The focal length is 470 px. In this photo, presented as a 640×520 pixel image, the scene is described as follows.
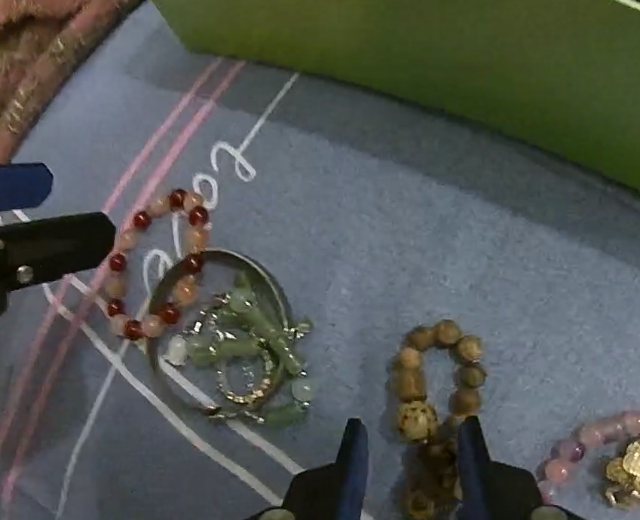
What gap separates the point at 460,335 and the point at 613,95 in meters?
0.084

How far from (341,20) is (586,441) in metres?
0.154

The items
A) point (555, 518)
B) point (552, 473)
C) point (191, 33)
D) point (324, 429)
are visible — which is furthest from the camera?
point (191, 33)

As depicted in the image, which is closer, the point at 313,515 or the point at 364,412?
the point at 313,515

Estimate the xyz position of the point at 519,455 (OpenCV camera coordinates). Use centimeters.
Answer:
(5.8, 5.8, 12.0)

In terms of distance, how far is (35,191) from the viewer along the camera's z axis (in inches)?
6.46

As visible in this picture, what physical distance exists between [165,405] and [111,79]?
0.177 metres

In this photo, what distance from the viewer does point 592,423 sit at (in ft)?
0.375

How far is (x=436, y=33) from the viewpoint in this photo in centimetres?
12.1

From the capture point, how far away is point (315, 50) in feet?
0.536

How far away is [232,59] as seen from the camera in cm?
20.2

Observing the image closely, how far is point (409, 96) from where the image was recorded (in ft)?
0.525

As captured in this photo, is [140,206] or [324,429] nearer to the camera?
[324,429]

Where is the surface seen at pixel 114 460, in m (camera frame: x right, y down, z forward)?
(-0.084, 0.074, 0.158)

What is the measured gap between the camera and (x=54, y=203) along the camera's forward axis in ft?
0.686

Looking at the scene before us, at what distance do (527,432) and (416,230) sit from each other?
0.074 meters

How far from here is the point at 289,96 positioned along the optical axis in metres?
0.184
